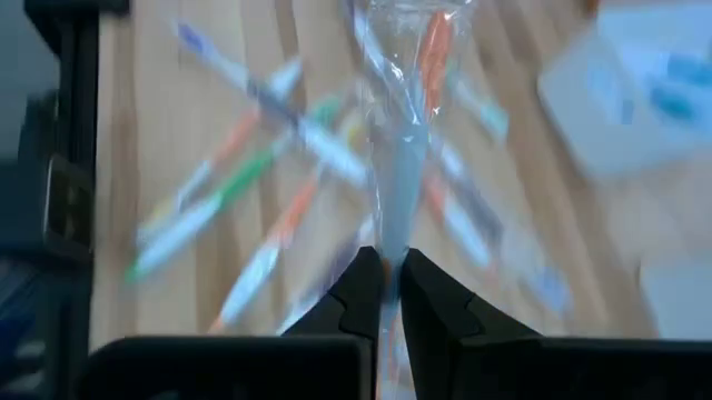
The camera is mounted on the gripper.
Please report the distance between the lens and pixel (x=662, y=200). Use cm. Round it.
36 centimetres
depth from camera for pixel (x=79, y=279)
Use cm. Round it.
20 centimetres
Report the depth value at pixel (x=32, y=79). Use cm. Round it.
23 centimetres
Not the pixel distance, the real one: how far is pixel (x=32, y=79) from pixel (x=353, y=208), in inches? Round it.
9 inches
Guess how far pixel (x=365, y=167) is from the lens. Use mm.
274 millimetres
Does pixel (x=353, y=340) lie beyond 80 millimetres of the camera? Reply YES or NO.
NO
